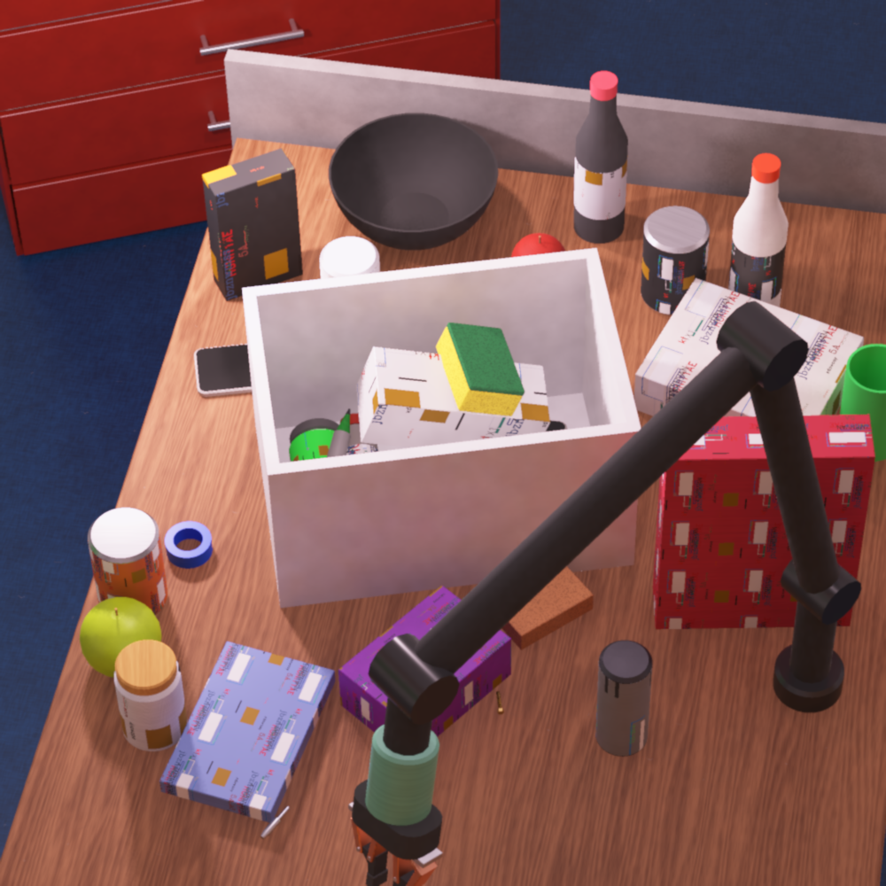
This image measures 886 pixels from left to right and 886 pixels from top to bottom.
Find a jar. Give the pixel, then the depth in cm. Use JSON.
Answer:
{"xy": [150, 695], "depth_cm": 294.4}

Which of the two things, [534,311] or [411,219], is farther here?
[411,219]

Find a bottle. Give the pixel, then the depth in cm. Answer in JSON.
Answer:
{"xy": [601, 166], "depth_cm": 337.8}

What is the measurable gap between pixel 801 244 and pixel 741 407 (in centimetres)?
32.3

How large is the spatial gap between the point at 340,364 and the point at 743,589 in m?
0.51

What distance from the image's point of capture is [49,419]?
4.30m

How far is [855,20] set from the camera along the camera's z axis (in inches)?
190.15

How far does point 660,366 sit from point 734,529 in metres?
0.34

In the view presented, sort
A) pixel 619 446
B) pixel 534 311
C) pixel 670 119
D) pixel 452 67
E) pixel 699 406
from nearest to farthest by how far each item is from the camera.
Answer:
pixel 699 406
pixel 619 446
pixel 534 311
pixel 670 119
pixel 452 67

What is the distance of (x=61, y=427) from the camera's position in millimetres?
4286

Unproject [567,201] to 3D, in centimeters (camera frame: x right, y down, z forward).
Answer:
(14.8, -28.7, 352.0)

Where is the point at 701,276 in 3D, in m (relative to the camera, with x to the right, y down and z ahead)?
(0.293, -0.189, 3.365)

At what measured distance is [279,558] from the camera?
3.07 m

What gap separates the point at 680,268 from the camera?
3334mm

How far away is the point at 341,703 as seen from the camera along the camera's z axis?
3046mm

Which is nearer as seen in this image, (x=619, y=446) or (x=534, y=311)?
(x=619, y=446)

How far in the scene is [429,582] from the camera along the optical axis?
3136mm

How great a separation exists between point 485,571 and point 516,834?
318 mm

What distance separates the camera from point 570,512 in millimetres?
2540
